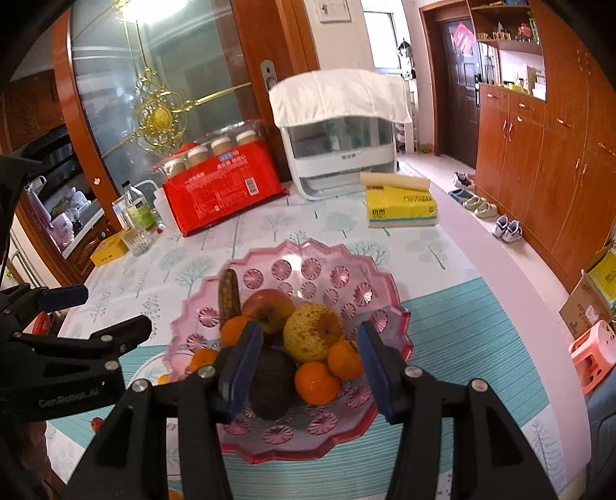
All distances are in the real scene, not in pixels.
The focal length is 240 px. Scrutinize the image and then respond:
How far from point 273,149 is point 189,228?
321mm

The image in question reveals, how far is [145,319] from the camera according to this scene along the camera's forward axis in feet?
0.420

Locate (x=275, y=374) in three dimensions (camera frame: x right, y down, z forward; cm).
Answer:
(-3.2, 10.5, 20.8)

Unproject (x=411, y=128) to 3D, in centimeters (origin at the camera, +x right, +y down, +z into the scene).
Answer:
(134.9, -179.8, 251.0)

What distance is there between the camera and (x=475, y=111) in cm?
171.5

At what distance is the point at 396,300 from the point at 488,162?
207.0 centimetres

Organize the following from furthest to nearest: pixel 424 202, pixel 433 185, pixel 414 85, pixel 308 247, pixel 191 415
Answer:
1. pixel 414 85
2. pixel 433 185
3. pixel 424 202
4. pixel 308 247
5. pixel 191 415

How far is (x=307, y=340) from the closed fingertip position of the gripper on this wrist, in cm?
10.3

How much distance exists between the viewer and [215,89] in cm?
50.9

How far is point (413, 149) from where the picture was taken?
2.736m

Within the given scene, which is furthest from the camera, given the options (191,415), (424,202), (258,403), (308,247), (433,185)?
(433,185)

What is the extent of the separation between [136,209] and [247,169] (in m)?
0.399

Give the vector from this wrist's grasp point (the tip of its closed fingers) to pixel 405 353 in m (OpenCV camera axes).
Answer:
(0.084, 0.042, 0.055)

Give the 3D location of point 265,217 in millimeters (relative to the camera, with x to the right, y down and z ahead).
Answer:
(-102, -113, 544)

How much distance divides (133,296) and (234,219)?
0.319m

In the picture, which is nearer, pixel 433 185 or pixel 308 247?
pixel 308 247

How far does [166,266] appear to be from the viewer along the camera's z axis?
484mm

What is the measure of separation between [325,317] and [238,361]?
0.165 metres

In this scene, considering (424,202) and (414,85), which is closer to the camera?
(424,202)

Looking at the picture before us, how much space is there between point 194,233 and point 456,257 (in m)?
0.598

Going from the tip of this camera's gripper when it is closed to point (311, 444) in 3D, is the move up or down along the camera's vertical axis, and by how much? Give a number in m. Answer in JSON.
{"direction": "down", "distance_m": 0.106}

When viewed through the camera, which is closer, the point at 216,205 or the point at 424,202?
the point at 424,202

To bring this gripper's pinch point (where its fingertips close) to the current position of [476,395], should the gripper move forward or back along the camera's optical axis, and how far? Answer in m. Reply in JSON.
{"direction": "back", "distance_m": 0.071}

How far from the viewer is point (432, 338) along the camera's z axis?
0.255m

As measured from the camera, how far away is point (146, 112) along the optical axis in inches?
19.30

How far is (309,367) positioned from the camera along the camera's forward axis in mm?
207

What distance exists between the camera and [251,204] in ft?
1.886
